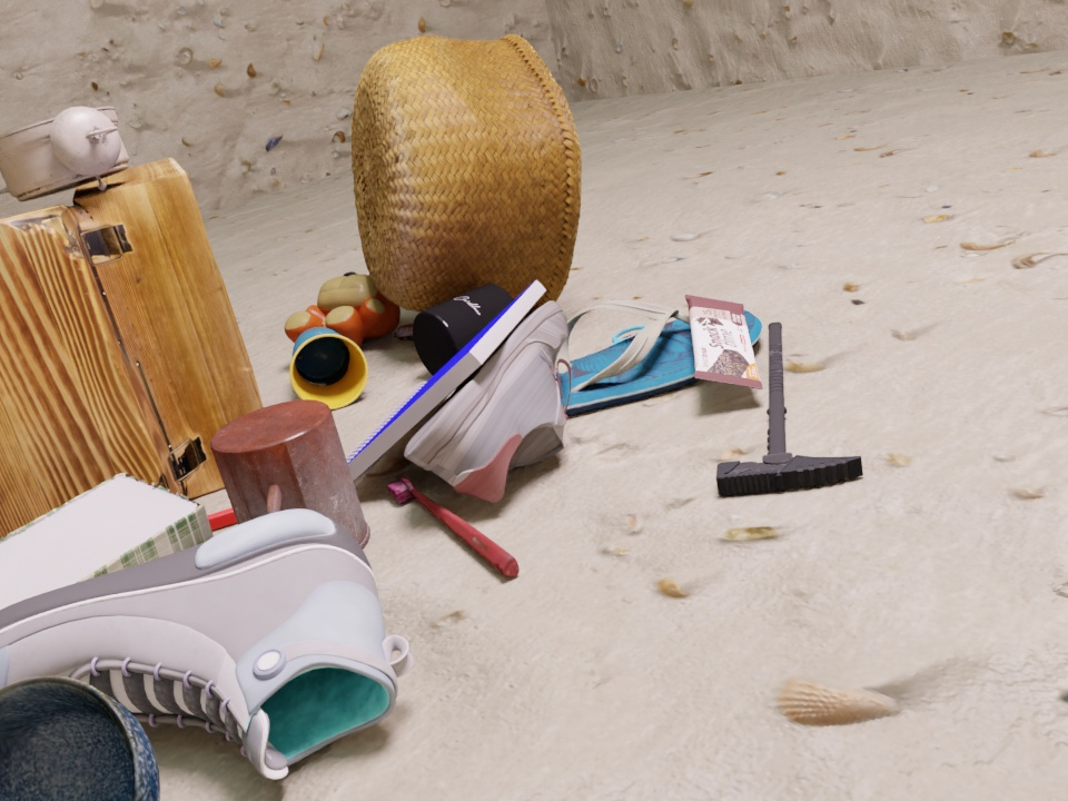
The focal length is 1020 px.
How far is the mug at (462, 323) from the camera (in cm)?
103.8
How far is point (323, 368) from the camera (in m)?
1.044
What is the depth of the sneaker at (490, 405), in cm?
81.6
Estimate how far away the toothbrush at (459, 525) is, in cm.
73.1
